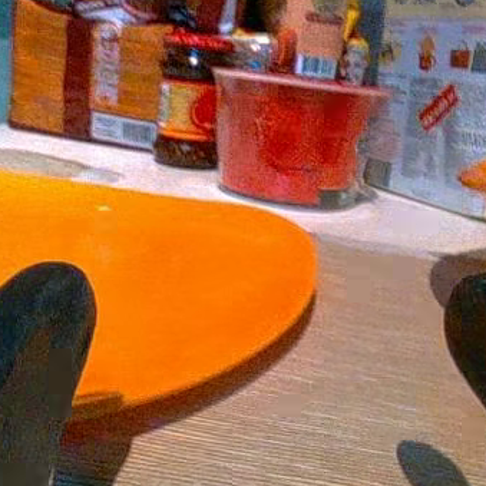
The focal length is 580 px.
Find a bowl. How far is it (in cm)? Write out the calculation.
Position in the image: (287, 131)
Opposite edges: (217, 129), (356, 149)
Size in the image = sqrt((356 - 217)**2 + (149 - 129)**2) = 140 px
Physical size ~ 9.8 cm
Depth = focal length * physical size / size in the image = 580 * 9.8 / 140 = 40.6 cm
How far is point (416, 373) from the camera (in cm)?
18.6
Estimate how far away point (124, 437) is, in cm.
14.1
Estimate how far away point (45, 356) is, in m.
0.078
